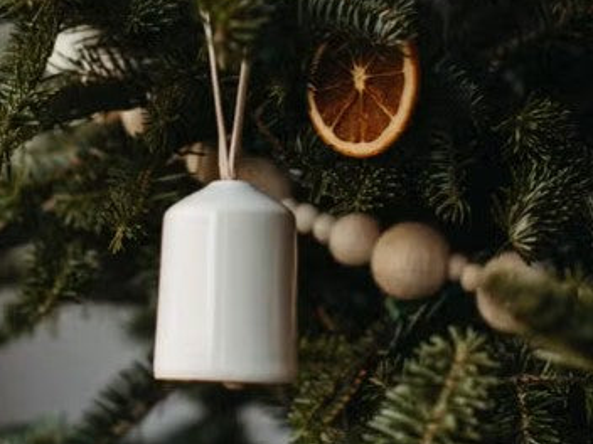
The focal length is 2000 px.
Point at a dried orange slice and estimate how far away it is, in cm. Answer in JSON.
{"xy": [363, 95], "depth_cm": 83.0}
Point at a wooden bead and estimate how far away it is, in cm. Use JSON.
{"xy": [410, 261], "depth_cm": 83.4}
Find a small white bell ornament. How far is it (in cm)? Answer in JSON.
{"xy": [228, 273], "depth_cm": 77.6}
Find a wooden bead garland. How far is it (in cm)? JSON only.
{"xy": [371, 243], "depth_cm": 85.4}
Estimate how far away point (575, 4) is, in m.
0.844
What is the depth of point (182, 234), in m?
0.786
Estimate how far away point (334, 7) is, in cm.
79.8
